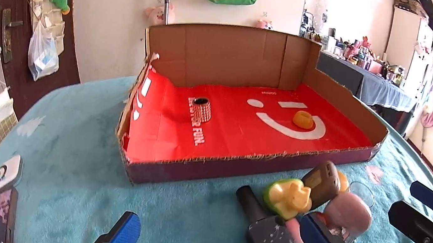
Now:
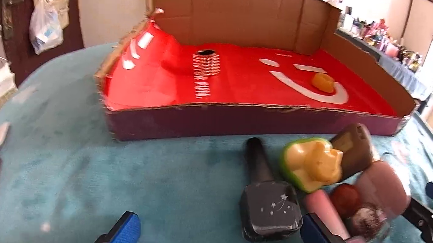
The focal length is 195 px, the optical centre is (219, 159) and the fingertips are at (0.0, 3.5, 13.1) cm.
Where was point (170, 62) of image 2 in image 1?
[169, 109]
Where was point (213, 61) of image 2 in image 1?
[207, 109]
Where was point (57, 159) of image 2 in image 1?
[78, 197]
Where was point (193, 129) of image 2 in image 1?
[195, 175]
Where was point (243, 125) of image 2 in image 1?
[234, 170]
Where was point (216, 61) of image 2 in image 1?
[209, 108]
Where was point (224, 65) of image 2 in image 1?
[216, 110]
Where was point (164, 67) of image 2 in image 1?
[165, 115]
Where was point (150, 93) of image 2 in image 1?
[156, 143]
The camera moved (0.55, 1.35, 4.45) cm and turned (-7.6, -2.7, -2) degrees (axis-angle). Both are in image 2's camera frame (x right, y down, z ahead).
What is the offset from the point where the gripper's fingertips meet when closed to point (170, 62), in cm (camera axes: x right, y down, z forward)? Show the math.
In image 1: (169, 109)
Lens distortion: too large to triangulate
Depth by eye ≈ 23.6 cm
Right of the camera ≈ -6.7 cm
Down from the camera ≈ -13.2 cm
From the fingertips = (right, down, depth) - fingertips = (-6.7, -13.2, 23.6) - (0.0, 3.5, 13.1) = (-6.7, -16.7, 10.5) cm
If I closed now, would that point be between the fingertips? no
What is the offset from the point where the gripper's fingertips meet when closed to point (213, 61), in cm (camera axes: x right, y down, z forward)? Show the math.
In image 1: (207, 109)
Lens distortion: too large to triangulate
Depth by eye ≈ 22.0 cm
Right of the camera ≈ -0.7 cm
Down from the camera ≈ -12.1 cm
From the fingertips = (right, down, depth) - fingertips = (-0.7, -12.1, 22.0) - (0.0, 3.5, 13.1) = (-0.7, -15.6, 8.9) cm
If I closed now, would that point be between the fingertips? no
